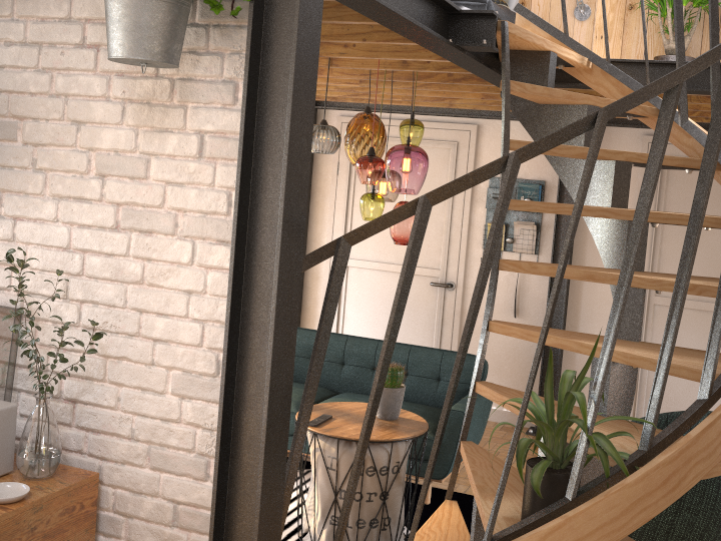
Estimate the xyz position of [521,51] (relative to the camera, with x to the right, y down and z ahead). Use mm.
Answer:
(699, -952, 3793)

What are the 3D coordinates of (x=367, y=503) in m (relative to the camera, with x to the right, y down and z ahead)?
(0.03, 1.10, 4.28)

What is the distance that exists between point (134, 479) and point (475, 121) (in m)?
4.95

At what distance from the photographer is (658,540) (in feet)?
10.8

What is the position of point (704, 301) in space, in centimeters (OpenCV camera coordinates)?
(248, 22, 632)

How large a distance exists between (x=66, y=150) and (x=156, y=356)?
64 cm

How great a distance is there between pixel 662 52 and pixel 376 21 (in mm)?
4069

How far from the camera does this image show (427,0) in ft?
10.3

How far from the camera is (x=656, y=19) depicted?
6.28 meters

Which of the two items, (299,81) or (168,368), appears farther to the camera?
(168,368)

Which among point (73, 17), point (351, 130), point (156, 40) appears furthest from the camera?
point (351, 130)

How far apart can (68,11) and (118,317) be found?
86cm

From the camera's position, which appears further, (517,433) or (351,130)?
(351,130)

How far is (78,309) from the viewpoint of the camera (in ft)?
8.33

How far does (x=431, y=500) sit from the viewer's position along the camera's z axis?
17.0ft

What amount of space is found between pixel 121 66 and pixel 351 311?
5.06 metres

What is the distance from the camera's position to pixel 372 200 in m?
4.49

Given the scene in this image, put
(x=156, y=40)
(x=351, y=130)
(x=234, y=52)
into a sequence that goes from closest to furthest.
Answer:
(x=156, y=40), (x=234, y=52), (x=351, y=130)

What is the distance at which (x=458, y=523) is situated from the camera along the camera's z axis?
3.14 meters

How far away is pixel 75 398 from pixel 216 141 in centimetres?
85

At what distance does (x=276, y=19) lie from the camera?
7.22ft

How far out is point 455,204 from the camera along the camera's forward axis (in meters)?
6.96

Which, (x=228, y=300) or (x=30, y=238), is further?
(x=30, y=238)
